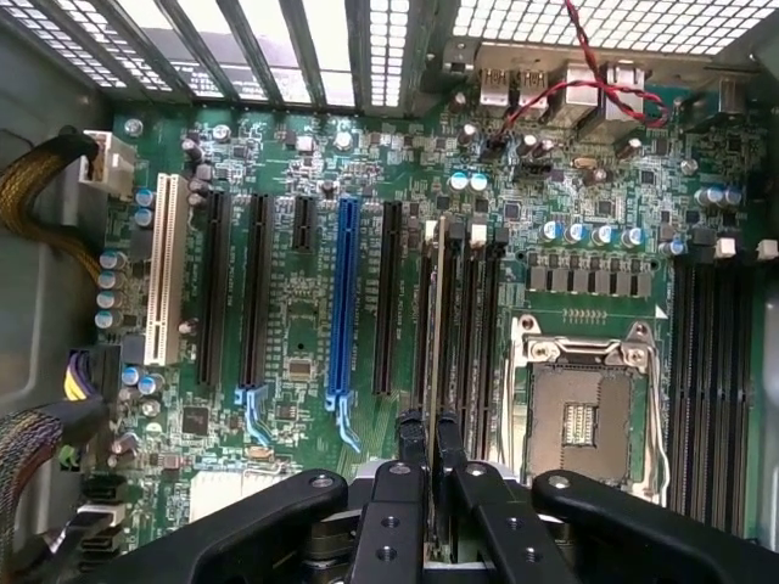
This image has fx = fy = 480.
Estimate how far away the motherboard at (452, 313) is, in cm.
23.0
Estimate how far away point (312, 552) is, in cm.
9.7
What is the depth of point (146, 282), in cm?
22.4
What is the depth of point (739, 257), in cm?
21.8
